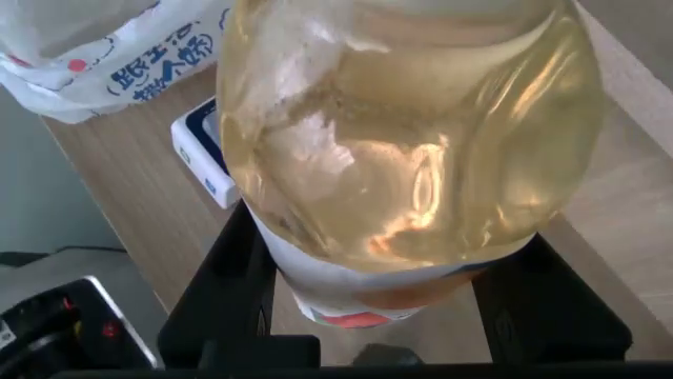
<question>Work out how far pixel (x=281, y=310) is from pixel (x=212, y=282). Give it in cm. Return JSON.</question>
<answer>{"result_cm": 30.2}</answer>
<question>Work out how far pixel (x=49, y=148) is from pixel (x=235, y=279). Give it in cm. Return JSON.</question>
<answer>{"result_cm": 124.5}</answer>
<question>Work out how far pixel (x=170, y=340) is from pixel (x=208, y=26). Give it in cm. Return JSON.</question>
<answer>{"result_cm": 35.4}</answer>
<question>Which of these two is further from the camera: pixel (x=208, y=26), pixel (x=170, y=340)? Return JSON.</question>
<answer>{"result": "pixel (x=208, y=26)"}</answer>
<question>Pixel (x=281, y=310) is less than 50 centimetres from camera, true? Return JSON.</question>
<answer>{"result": true}</answer>
